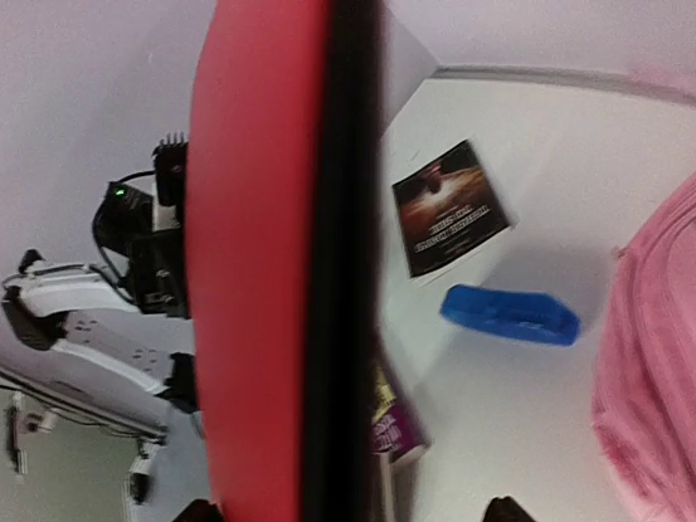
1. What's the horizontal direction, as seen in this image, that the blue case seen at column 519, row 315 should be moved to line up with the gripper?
Left.
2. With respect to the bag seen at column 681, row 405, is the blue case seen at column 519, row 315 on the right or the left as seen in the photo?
Left.
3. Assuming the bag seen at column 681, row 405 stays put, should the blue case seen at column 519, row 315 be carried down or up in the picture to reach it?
Down.
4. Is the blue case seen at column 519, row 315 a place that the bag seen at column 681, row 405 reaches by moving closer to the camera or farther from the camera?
Farther.
